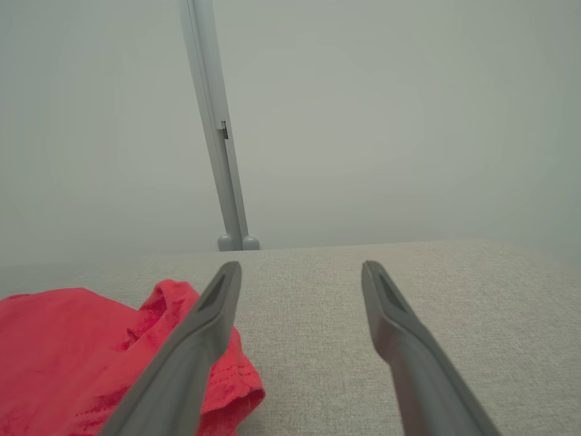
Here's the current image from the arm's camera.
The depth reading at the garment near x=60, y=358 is twenty-one centimetres.
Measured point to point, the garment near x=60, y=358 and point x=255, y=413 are fifteen centimetres apart.
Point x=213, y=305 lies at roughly eight centimetres from the camera.
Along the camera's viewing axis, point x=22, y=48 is sixty centimetres out.
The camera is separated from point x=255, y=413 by nineteen centimetres.
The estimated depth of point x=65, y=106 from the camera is sixty-four centimetres.
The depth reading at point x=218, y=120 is sixty-three centimetres.
